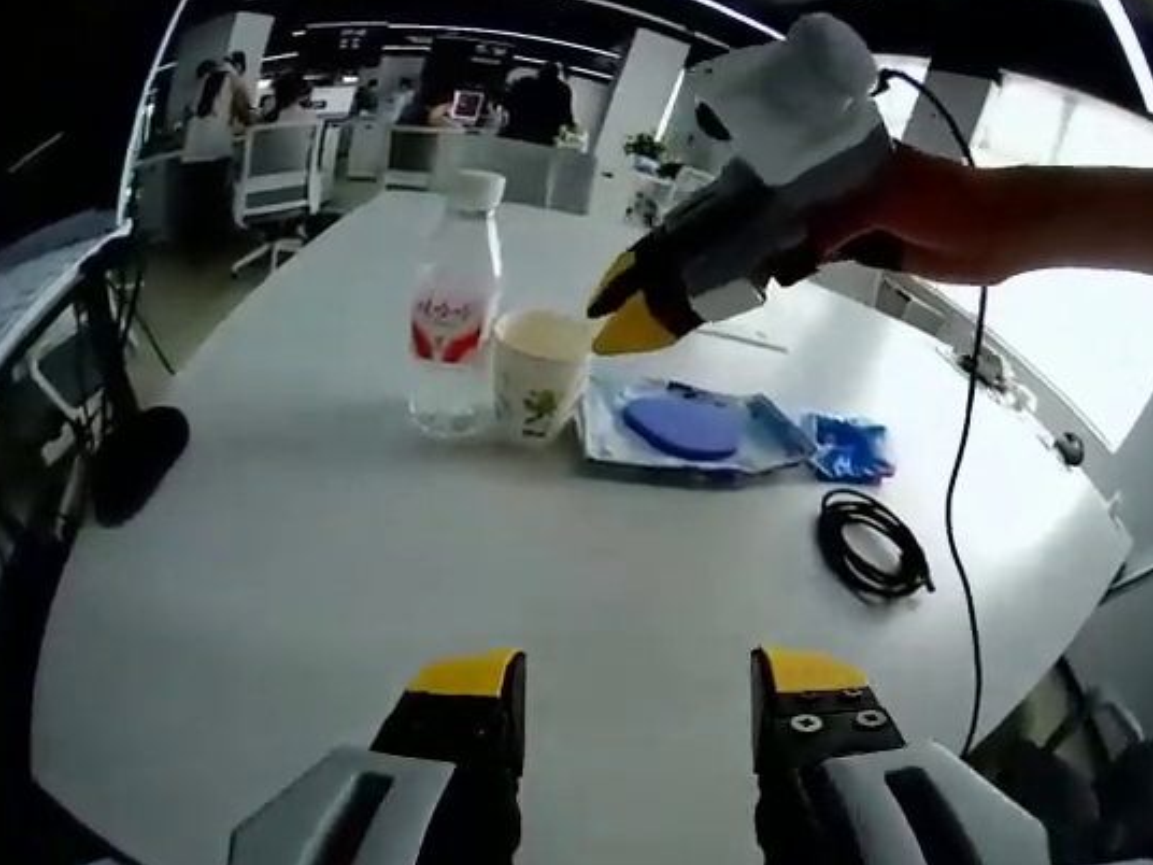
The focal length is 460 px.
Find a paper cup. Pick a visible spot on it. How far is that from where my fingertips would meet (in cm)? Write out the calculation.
Where the fingertips would meet: pixel (631, 630), depth ≈ 12.4 cm
Paper cup: pixel (543, 349), depth ≈ 27.9 cm
Forward = object depth − fingertip depth = 27.9 − 12.4 = 15.5 cm
Right of the fingertips ≈ -5.9 cm
Down from the fingertips ≈ -11.7 cm
Straight-line distance = √(forward² + right² + down²) = √(15.5² + (-5.9)² + (-11.7)²) = 20.3 cm
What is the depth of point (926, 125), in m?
2.06
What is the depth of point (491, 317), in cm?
25.0
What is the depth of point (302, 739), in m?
0.12
